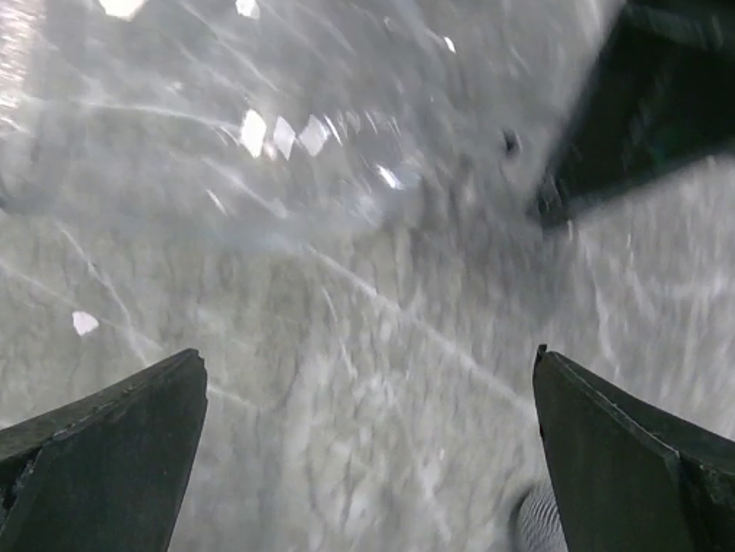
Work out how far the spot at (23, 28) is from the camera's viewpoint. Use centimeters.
~22.5 centimetres
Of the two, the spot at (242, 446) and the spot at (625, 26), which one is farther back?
The spot at (242, 446)
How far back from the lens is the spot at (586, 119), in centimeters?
~20.7 centimetres
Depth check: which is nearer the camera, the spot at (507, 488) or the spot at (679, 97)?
The spot at (679, 97)
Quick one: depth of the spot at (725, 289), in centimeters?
~39.0 centimetres
